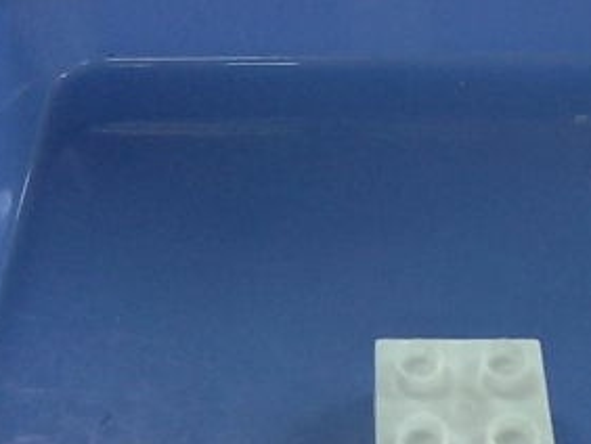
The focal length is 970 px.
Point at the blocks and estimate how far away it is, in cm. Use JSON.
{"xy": [462, 434], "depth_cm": 17.5}
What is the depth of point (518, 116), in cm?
26.1
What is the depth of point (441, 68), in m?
0.274
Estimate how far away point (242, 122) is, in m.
0.257
